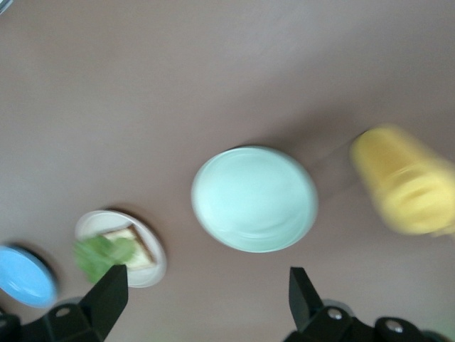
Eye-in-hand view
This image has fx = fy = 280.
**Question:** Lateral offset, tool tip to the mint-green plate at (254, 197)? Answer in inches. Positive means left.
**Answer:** -2.3

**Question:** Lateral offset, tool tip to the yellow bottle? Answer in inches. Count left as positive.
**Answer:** -7.0

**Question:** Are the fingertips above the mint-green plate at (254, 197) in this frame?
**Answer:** no

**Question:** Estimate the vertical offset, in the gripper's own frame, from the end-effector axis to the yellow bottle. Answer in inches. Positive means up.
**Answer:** +1.6

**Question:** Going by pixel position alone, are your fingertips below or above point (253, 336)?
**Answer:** above

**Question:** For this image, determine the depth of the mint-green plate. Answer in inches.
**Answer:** 18.6

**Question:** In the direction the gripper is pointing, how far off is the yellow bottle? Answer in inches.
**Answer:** 3.5

